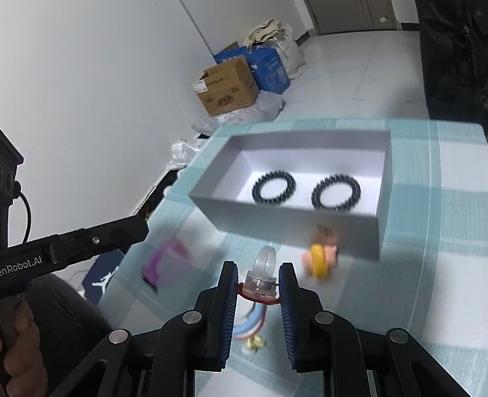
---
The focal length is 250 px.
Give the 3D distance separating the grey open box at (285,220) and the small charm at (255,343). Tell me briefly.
Estimated: 10.2 cm.
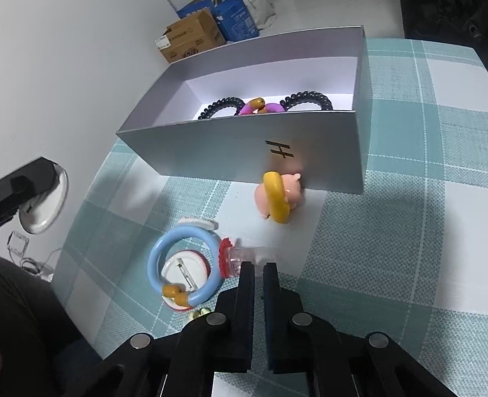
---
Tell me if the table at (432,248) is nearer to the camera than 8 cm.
no
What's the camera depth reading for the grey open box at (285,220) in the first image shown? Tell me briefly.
Close to 19.2 cm.
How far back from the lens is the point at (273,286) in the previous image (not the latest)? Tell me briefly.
The depth is 12.1 cm.
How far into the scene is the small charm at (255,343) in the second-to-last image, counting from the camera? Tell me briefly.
About 17.2 cm from the camera.
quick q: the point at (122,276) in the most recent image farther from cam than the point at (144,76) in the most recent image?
no
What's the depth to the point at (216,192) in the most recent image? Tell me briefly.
I'd estimate 18.3 cm.
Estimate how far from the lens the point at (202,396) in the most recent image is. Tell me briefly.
About 4.6 cm from the camera.
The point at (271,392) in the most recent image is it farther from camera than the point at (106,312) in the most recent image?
no
